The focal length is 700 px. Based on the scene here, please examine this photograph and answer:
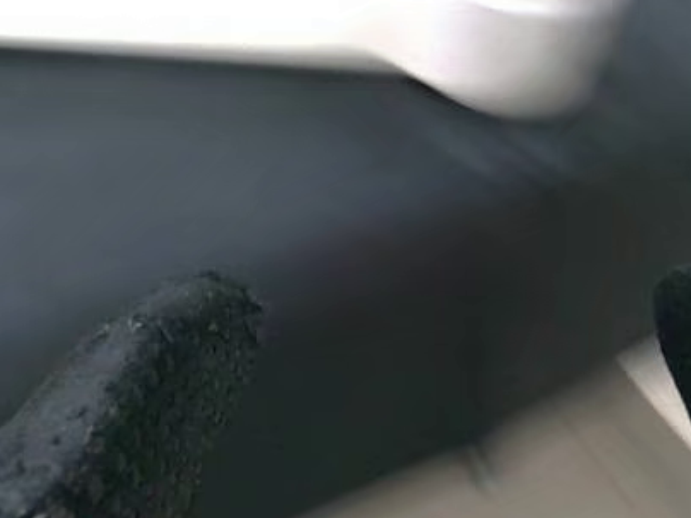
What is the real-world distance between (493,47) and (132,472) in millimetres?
181

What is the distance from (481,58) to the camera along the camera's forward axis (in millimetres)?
219

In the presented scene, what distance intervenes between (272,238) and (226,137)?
47 millimetres

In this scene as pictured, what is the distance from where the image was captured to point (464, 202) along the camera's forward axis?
21.8 cm

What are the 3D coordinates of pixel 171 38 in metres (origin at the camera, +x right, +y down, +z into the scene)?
(-0.061, -0.078, 0.248)

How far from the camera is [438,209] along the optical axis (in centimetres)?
21.6

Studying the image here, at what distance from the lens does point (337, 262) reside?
0.675ft

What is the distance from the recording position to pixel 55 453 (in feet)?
0.206

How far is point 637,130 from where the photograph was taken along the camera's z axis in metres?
0.240

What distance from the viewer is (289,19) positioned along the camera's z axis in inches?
9.56

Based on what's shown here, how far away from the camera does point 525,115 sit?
23.4cm

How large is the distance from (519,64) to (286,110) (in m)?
0.082

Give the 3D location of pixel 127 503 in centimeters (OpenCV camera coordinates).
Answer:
(-2.1, 2.3, 6.8)

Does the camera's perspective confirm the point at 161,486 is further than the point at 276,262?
No

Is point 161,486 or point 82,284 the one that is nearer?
point 161,486

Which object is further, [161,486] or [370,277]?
[370,277]

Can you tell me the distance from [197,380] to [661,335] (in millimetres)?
65

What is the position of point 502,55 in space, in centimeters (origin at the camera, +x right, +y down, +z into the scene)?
(5.0, -6.4, 21.4)

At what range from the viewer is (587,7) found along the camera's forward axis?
194 millimetres

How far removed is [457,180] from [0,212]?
0.455ft
